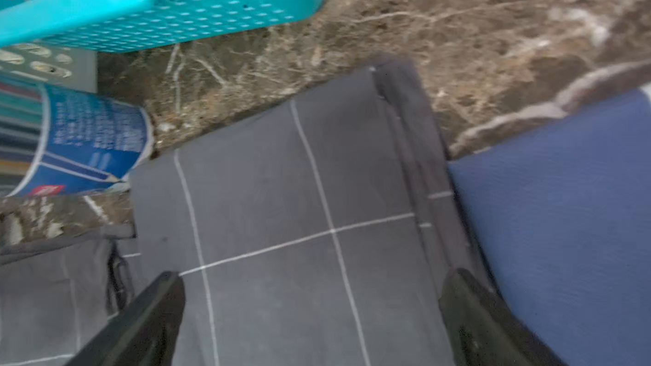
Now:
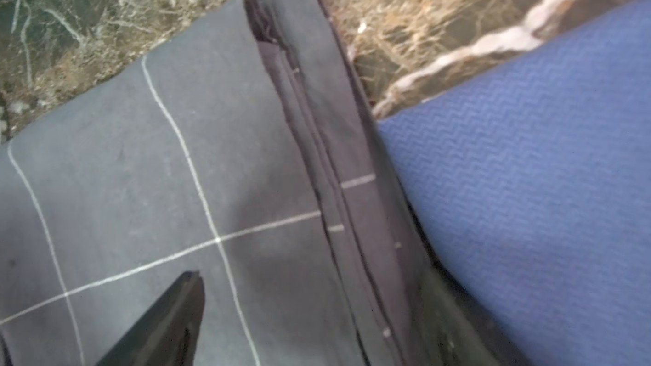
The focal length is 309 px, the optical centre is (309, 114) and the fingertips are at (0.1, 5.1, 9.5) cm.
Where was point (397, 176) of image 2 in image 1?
[461, 198]
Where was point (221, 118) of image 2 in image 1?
[345, 146]
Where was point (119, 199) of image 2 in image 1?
[258, 197]
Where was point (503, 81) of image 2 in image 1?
[532, 142]
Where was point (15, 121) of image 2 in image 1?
[162, 137]
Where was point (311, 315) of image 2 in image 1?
[402, 286]
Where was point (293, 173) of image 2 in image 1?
[395, 186]
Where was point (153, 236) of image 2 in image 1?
[283, 225]
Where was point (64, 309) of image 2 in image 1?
[200, 278]
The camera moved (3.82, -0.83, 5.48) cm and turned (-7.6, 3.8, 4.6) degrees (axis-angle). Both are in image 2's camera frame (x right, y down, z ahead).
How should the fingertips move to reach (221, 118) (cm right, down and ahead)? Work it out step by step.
Same point in image 1: (345, 146)
Lens distortion: small
With the camera's turn undone = (345, 146) rotated by (7.6, -3.8, -4.6) degrees = (325, 103)
Shift in x = 325 − 221 = 104 px
Pixels from centre = 325 − 309 = 16 px
Depth = (focal length × move right − pixels from centre × move ahead) ÷ shift = (309 × 3.82 − 16 × 5.48) ÷ 104 = (1180.38 − 87.68) ÷ 104 = 1092.7 ÷ 104 = 10.5 cm
Right of the camera = (x − centre x) × depth ÷ focal length = (221 − 309) × 10.5 ÷ 309 = -3.0 cm
Down from the camera = (y − centre y) × depth ÷ focal length = (118 − 114) × 10.5 ÷ 309 = 0.1 cm
From the fingertips = (right, down, depth) − fingertips = (-3.0, 0.1, 10.5) − (0.1, 5.1, 9.5) = (-3.1, -5.0, 1.0) cm
Between the fingers? no
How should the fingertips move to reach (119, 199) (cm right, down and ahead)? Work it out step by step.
Same point in image 1: (258, 197)
Lens distortion: small
With the camera's turn undone = (258, 197) rotated by (7.6, -3.8, -4.6) degrees = (244, 160)
Shift in x = 244 − 119 = 125 px
Pixels from centre = 244 − 309 = -65 px
Depth = (focal length × move right − pixels from centre × move ahead) ÷ shift = (309 × 3.82 − (-65) × 5.48) ÷ 125 = (1180.38 − (-356.2)) ÷ 125 = 1536.58 ÷ 125 = 12.3 cm
Right of the camera ≈ -7.5 cm
Down from the camera ≈ 3.2 cm
From the fingertips = (right, down, depth) − fingertips = (-7.5, 3.2, 12.3) − (0.1, 5.1, 9.5) = (-7.6, -1.9, 2.8) cm
Between the fingers? no
